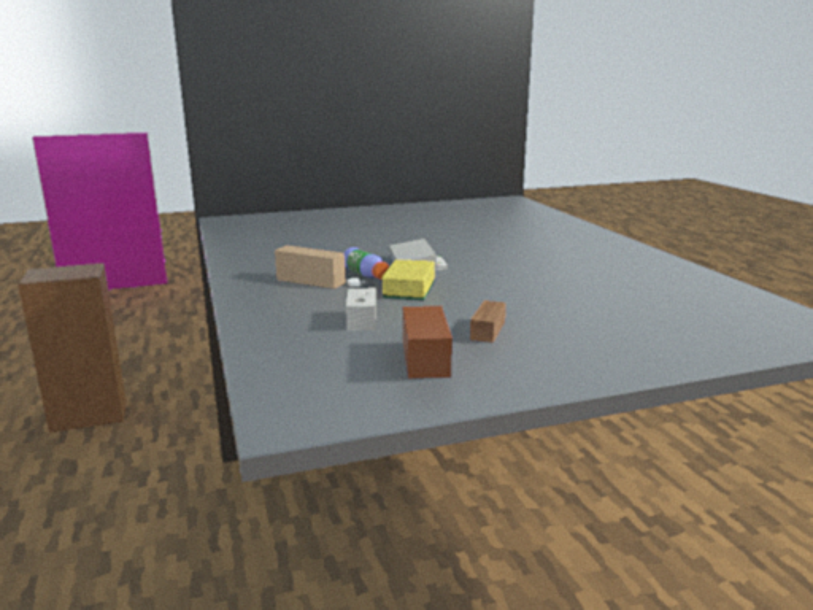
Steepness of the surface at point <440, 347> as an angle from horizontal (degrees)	88 deg
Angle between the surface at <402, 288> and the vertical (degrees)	0 deg
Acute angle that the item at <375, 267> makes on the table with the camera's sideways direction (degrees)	53 deg
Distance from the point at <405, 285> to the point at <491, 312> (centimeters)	18.8 cm
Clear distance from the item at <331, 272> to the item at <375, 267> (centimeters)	3.5 cm
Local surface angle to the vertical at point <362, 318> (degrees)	0 deg
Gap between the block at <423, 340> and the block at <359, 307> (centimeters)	6.2 cm
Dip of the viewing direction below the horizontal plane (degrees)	20 deg
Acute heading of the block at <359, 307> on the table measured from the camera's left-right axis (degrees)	87 deg
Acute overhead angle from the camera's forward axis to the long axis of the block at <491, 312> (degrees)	19 deg
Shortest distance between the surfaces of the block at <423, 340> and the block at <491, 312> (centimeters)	4.1 cm
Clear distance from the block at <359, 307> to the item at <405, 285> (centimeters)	6.4 cm
